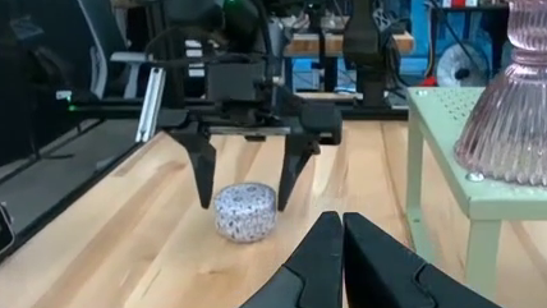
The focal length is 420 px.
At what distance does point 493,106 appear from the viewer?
209mm

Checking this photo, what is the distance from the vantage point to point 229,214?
39.1 cm

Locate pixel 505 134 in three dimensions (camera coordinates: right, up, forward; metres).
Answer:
(0.118, 0.010, 0.202)

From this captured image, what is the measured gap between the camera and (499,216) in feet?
0.622

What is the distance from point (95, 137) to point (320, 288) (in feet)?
11.452

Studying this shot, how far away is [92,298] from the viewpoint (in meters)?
0.346

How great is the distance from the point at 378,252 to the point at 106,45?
2252 millimetres

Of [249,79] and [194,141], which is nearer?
[249,79]

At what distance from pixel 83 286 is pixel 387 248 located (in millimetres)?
347

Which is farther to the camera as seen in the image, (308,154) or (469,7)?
(469,7)

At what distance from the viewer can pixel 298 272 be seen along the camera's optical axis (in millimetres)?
71

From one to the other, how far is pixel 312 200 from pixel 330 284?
41.2 centimetres

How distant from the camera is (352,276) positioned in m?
0.088

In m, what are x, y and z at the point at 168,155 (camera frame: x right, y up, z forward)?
(-0.153, -0.002, 0.627)

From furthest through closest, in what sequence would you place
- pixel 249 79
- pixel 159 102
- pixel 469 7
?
pixel 469 7 > pixel 159 102 > pixel 249 79

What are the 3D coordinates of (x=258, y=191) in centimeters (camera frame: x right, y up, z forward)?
(-1.3, -3.6, 41.1)

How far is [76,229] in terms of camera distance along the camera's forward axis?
0.447m

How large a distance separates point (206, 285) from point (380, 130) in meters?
0.424

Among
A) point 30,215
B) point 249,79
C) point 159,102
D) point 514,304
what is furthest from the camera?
point 159,102

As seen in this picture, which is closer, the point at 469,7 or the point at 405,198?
the point at 405,198

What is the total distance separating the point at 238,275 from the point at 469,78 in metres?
3.521

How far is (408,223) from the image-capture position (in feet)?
1.367

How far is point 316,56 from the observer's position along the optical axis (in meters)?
1.760
